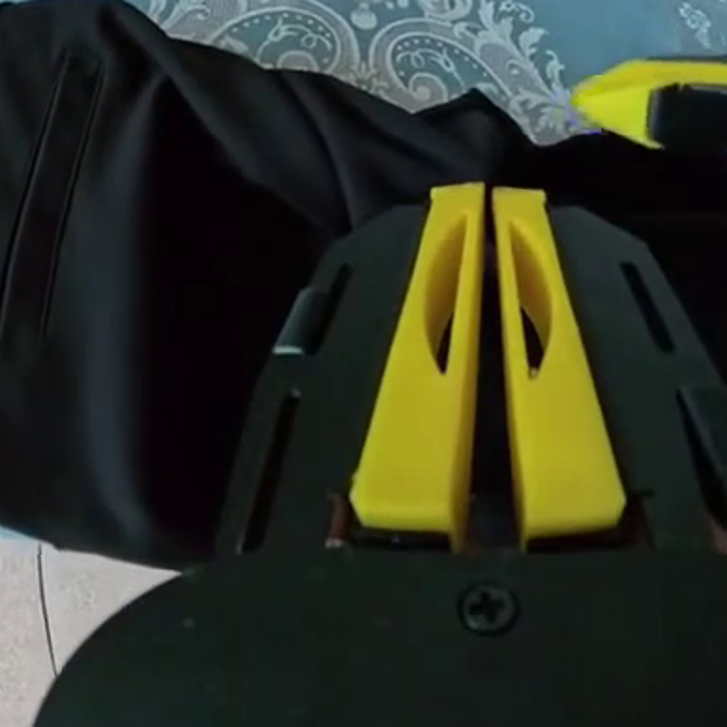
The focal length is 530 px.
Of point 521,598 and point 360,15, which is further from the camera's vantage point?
point 360,15

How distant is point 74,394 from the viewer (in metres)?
0.26

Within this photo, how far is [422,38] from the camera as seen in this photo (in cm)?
37.8

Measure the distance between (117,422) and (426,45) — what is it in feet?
1.18

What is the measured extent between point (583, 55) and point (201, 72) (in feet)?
1.15

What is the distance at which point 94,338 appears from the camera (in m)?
0.27

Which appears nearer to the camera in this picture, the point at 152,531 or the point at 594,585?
the point at 594,585

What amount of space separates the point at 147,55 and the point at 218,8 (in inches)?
4.66

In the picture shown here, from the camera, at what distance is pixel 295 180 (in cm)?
30.4

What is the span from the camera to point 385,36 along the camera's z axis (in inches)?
14.68

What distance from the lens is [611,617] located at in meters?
0.05

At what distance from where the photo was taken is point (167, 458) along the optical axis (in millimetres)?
269

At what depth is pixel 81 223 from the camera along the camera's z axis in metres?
0.27

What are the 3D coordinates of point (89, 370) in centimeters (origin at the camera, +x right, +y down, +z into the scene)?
(-14.2, 1.0, 26.3)

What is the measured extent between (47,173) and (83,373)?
0.12m

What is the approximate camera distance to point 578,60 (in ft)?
1.31

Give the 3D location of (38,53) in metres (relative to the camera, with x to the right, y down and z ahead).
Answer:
(-0.222, -0.176, 0.271)

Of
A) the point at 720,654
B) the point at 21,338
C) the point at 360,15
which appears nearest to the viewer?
the point at 720,654

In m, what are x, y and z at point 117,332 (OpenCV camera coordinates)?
(-0.129, -0.010, 0.266)

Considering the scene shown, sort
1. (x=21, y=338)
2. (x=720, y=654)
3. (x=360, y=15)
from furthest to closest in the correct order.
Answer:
(x=360, y=15)
(x=21, y=338)
(x=720, y=654)

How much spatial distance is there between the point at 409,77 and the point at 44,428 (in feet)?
1.15

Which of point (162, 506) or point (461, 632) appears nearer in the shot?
point (461, 632)

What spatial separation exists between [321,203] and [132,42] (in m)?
0.16
